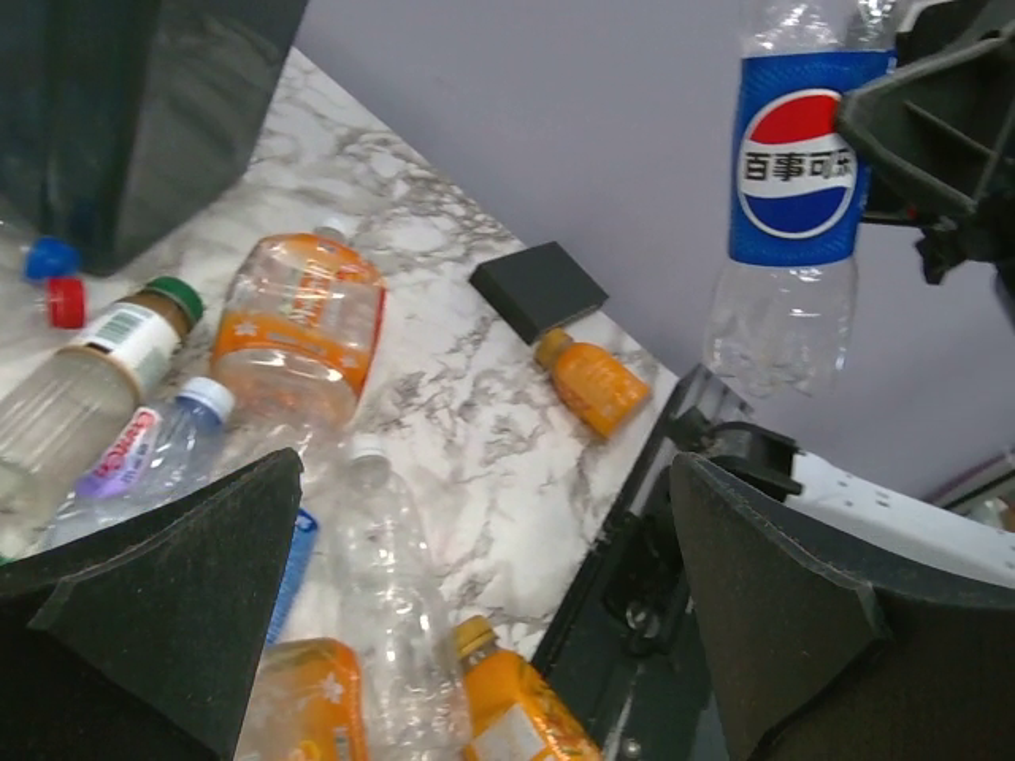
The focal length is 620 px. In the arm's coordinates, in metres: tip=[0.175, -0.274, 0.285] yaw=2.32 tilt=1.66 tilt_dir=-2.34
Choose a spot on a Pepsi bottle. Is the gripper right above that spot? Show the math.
Pepsi bottle: at (781, 321)
Going straight down, the gripper lands at: (277, 718)
Offset right in the image ≈ 0.125 m
Offset up in the image ≈ 0.111 m
Image right, in the arm's axes = (cos(yaw), sin(yaw)) = (cos(2.32), sin(2.32)) = (-0.681, 0.732)
Image up, in the arm's axes = (-sin(yaw), cos(yaw)) = (-0.732, -0.681)
Move = offset right × image right + offset up × image up = 0.125 × (-0.681, 0.732) + 0.111 × (-0.732, -0.681) = (-0.166, 0.016) m
New position = tip + move = (0.175, -0.274) + (-0.166, 0.016) = (0.009, -0.258) m
Length of the move = √((-0.166)² + 0.016²) = 0.167 m
Lined up (within 0.02 m)? 0.167 ≥ 0.02, so no
